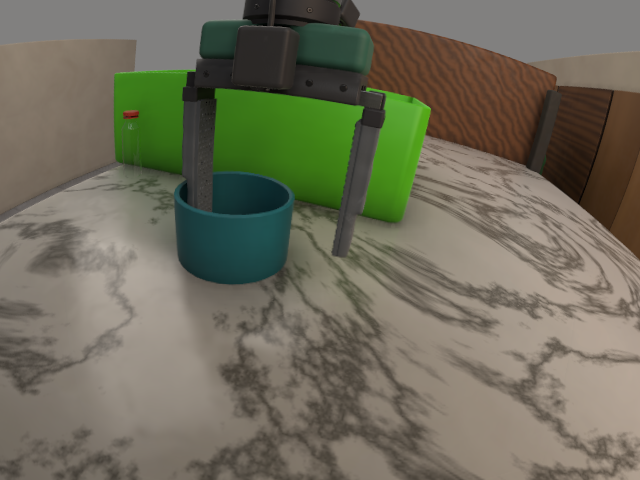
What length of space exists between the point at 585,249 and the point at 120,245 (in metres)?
0.653

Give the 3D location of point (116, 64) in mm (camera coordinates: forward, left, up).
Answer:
(2487, 2008, 1731)

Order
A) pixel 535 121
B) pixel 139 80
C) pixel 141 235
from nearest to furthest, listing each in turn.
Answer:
pixel 141 235, pixel 139 80, pixel 535 121

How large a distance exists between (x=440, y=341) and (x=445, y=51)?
1179 millimetres

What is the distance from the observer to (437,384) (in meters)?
0.180

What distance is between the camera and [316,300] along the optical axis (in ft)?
0.778

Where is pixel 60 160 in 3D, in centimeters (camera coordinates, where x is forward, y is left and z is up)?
(222.5, 230.6, 70.6)

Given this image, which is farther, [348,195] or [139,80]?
[139,80]

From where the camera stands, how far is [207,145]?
9.31 inches

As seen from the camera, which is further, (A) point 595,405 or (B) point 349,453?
(A) point 595,405

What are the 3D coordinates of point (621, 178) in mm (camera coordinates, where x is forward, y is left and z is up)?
(873, -1161, 237)

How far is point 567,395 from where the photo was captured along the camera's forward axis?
0.171 m

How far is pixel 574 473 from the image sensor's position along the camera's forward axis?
0.382 ft

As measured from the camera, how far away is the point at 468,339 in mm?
219

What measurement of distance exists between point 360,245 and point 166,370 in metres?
0.215

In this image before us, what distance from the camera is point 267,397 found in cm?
15.8

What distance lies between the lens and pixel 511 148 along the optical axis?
1.113m

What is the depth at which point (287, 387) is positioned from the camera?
6.55 inches

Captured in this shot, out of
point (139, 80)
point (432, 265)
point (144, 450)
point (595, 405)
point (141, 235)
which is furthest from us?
point (139, 80)

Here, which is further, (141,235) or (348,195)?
(141,235)

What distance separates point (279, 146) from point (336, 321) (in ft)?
0.738

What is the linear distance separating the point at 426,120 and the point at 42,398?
0.393 meters

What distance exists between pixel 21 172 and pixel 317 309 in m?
2.950
